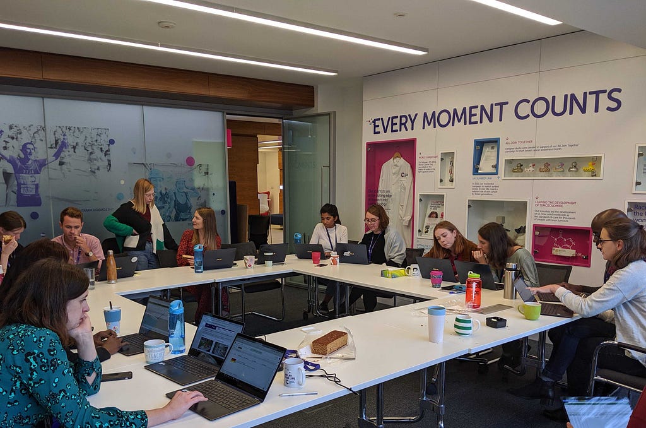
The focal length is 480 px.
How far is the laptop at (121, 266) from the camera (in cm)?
416.4
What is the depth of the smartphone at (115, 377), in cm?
204.7
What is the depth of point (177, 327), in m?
2.371
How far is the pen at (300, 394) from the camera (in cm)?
187.8
